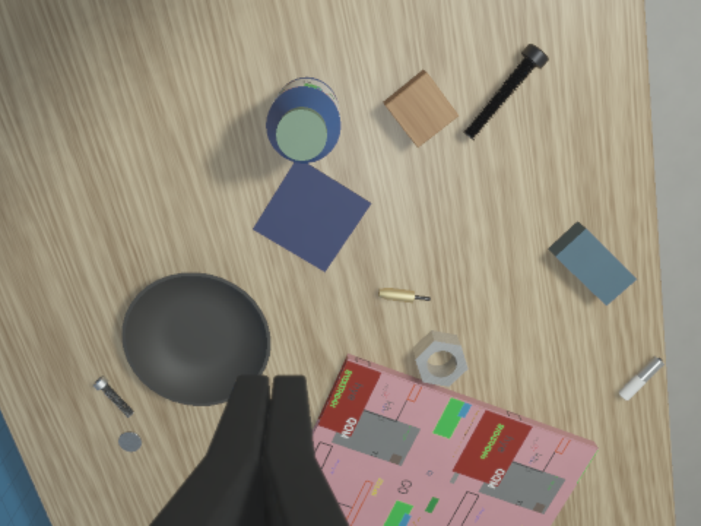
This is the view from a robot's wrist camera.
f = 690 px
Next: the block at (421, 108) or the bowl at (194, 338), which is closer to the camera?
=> the block
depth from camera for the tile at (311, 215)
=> 0.535 m
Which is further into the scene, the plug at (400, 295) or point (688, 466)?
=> point (688, 466)
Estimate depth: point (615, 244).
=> 0.554 m
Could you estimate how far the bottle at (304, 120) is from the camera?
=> 0.403 m
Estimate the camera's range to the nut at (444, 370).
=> 0.577 m
